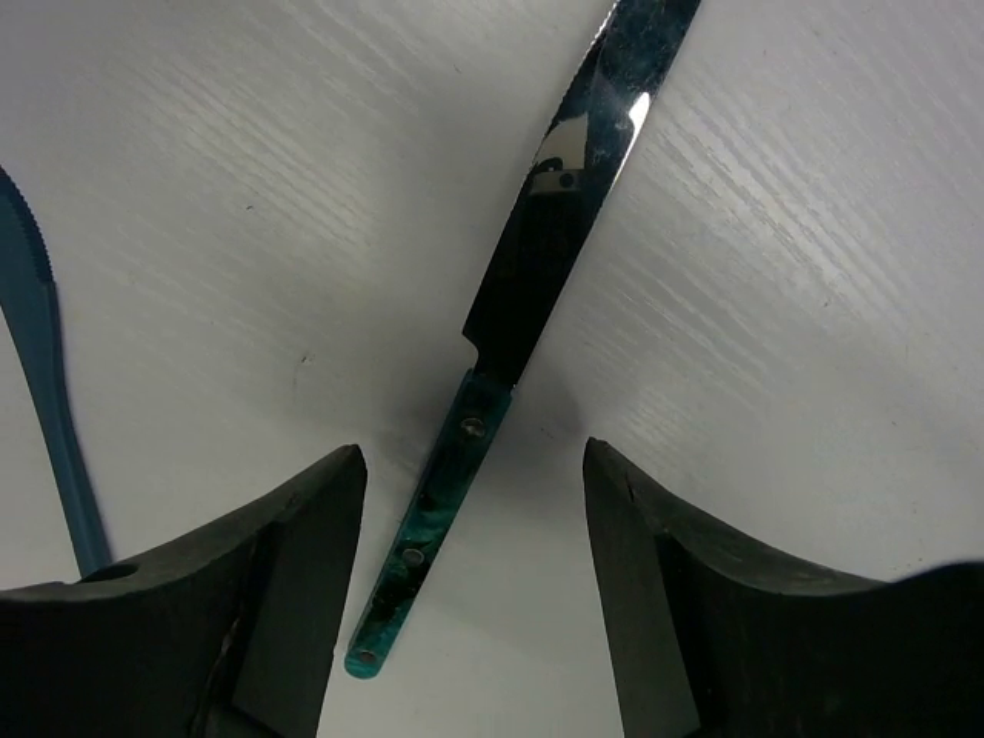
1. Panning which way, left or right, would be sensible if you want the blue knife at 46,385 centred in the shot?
left
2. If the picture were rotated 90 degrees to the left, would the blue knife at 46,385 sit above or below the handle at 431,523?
below
